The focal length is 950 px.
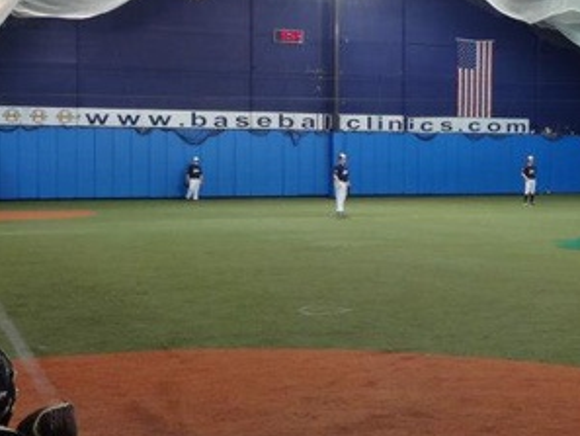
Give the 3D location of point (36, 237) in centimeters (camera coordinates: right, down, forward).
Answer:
(-519, 38, 2079)

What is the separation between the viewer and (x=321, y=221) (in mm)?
24580

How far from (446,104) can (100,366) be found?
3372cm

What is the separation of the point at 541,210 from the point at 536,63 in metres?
13.9

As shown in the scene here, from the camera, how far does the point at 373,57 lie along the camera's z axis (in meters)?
39.4

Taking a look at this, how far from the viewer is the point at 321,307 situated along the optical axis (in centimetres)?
1101

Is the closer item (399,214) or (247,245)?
(247,245)

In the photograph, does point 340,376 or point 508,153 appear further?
point 508,153

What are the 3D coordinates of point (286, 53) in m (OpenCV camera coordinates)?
(-0.10, -6.68, 38.65)

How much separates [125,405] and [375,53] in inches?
1325

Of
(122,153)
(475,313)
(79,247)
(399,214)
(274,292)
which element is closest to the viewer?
(475,313)

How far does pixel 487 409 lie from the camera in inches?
259

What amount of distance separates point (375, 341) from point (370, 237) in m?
10.8

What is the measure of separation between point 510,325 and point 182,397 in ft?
12.9

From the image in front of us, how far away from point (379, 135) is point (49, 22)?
13347 mm

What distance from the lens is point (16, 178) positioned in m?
36.0

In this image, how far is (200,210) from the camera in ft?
99.4

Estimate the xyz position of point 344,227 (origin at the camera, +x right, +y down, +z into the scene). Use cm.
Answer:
(133, 22, 2252)

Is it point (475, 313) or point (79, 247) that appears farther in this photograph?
point (79, 247)

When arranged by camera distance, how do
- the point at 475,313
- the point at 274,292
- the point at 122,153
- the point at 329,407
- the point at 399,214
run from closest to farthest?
the point at 329,407, the point at 475,313, the point at 274,292, the point at 399,214, the point at 122,153

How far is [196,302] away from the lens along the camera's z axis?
11754 mm

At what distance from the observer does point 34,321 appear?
10638 millimetres

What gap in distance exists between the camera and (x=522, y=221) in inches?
954
